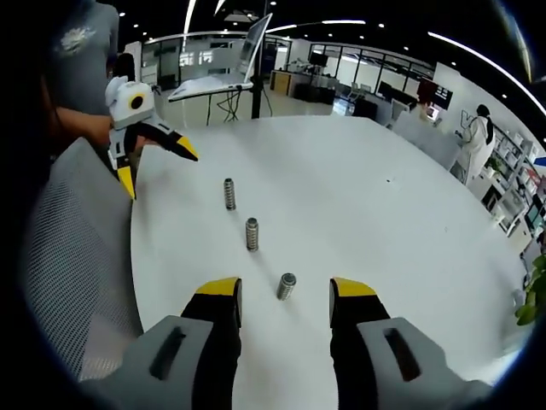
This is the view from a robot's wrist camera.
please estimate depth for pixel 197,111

I'd say 239.4 cm.

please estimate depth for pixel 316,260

I'd say 24.5 cm.

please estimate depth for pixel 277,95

I'd say 444.2 cm.

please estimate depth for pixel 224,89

I'd say 45.0 cm.

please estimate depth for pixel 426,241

I'd say 28.7 cm.

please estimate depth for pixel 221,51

I'd say 325.6 cm.

